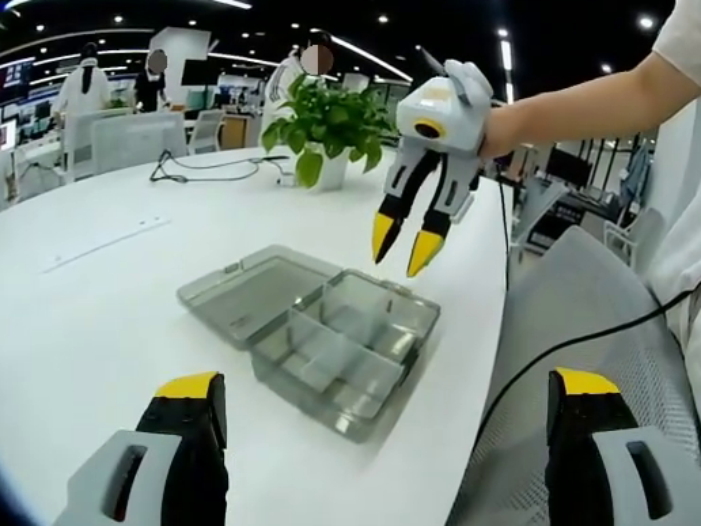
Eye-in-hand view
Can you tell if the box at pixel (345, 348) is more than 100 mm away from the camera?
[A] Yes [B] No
A
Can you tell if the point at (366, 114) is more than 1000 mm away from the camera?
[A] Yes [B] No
B
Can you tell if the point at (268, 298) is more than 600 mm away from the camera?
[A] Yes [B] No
B
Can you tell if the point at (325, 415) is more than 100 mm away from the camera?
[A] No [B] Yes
B
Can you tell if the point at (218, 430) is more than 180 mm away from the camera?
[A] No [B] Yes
A
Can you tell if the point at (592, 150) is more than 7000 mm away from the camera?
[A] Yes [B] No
B
